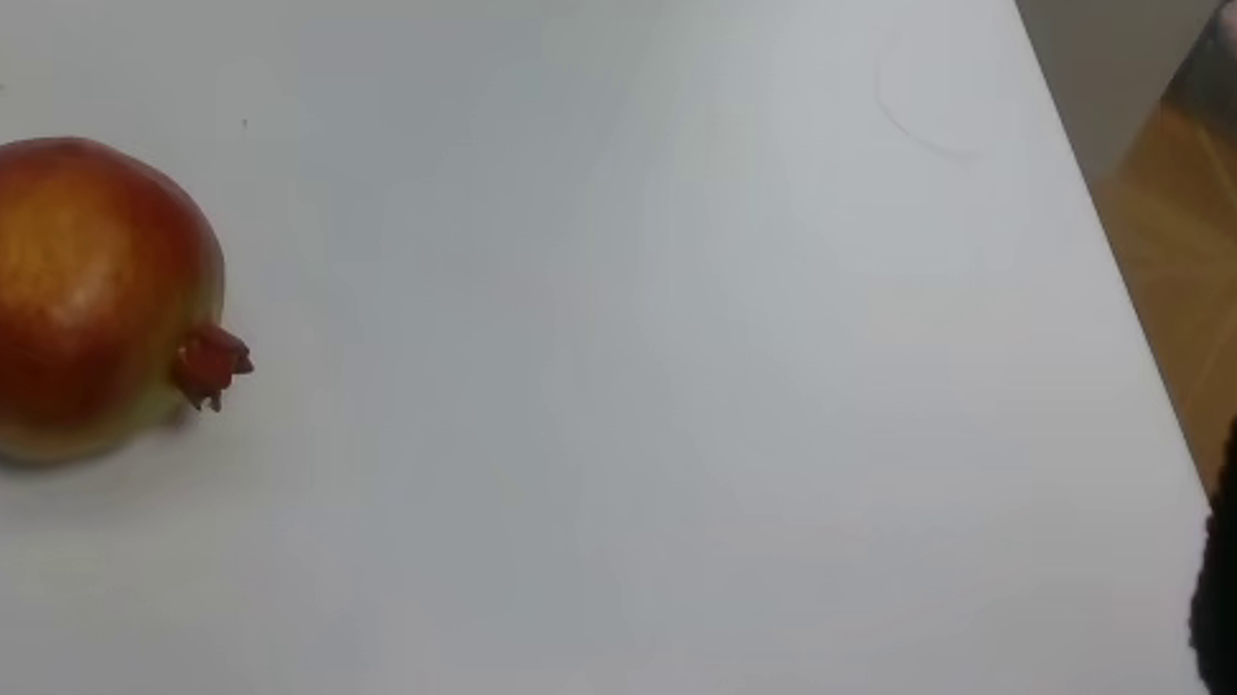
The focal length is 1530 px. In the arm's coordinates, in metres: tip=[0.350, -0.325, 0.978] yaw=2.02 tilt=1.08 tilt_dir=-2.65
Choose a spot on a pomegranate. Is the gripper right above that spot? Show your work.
Pomegranate: at (57, 294)
Spot straight below the gripper: below the picture
Offset right in the picture ≈ -0.122 m
Offset up in the picture ≈ 0.139 m
Picture right, in the arm's axes = (cos(yaw), sin(yaw)) = (cos(2.02), sin(2.02)) = (-0.434, 0.901)
Picture up, in the arm's axes = (-sin(yaw), cos(yaw)) = (-0.901, -0.434)
Move = offset right × picture right + offset up × picture up = -0.122 × (-0.434, 0.901) + 0.139 × (-0.901, -0.434) = (-0.072, -0.170) m
Goal = tip + move = (0.350, -0.325) + (-0.072, -0.170) = (0.278, -0.495) m
Length of the move = √((-0.072)² + (-0.170)²) = 0.185 m
Lined up (within 0.02 m)? 0.185 ≥ 0.02, so no
